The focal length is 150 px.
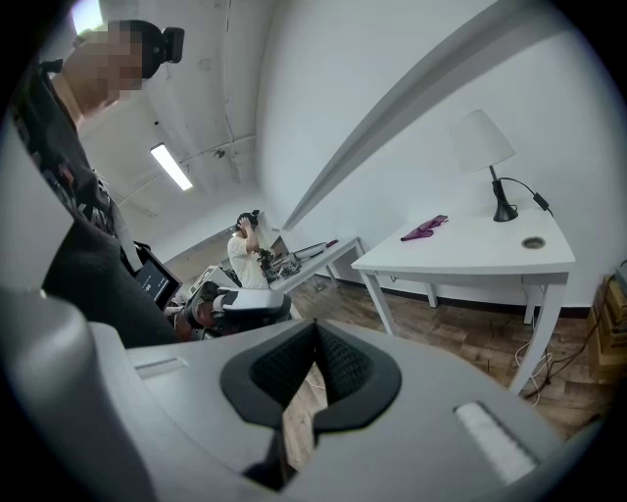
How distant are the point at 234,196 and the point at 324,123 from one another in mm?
3216

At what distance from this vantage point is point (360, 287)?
6.404ft

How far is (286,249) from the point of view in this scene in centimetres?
419.9

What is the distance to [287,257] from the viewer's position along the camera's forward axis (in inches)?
61.23

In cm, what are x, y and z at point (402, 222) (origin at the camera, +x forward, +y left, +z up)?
(100.4, -63.3, 19.2)

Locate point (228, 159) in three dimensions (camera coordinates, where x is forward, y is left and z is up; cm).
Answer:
(248.9, 180.2, 180.7)

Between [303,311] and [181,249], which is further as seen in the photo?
[181,249]

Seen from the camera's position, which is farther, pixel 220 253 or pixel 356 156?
pixel 220 253

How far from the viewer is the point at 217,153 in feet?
5.987

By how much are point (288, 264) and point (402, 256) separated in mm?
1043

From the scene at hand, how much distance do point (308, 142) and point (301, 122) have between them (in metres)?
0.211

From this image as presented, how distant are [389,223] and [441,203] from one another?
1.452ft

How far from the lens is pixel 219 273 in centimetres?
20.3

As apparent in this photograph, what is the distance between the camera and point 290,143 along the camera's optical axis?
4.711ft

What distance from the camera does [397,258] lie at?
1.758 ft

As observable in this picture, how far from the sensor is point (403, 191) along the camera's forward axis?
0.884m

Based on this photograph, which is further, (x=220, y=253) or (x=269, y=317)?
(x=220, y=253)

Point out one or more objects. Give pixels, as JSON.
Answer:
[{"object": "lamp", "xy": [484, 147]}]
